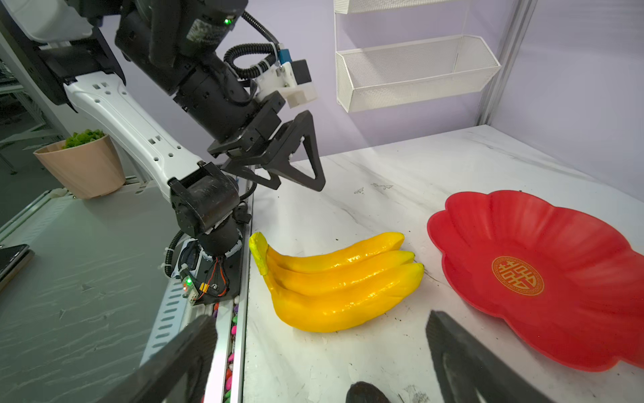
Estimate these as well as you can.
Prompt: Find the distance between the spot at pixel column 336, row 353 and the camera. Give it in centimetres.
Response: 27.5

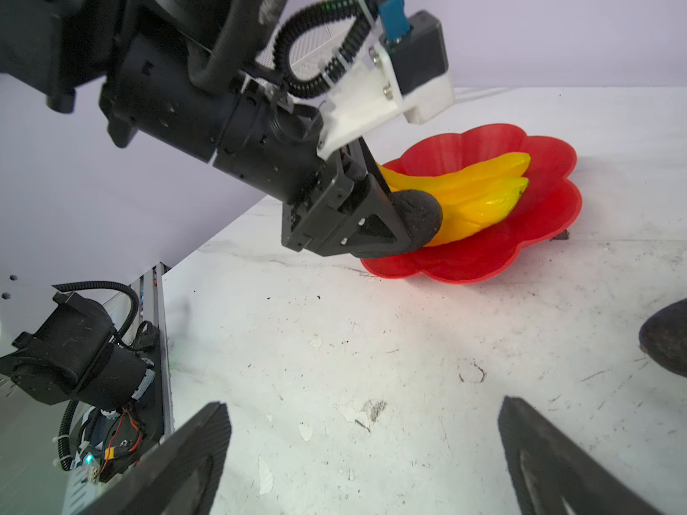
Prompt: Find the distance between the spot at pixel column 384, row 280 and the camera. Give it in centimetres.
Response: 34.5

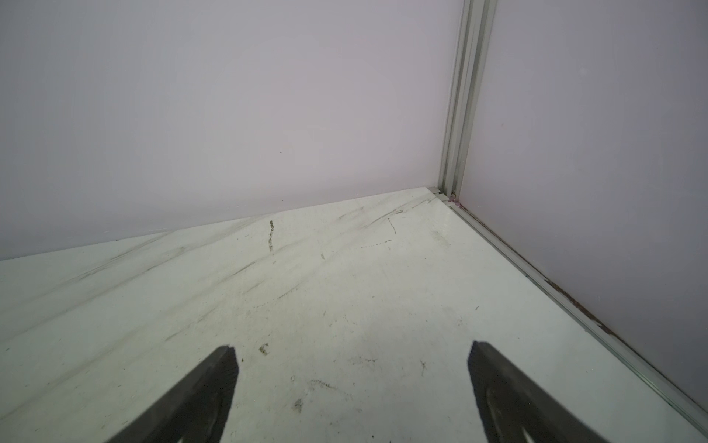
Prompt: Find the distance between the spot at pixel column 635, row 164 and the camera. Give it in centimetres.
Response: 22.8

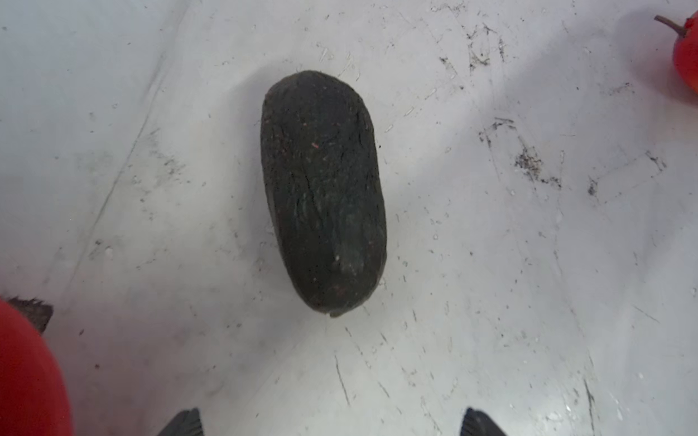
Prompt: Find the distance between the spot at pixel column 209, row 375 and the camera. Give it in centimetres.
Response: 16.0

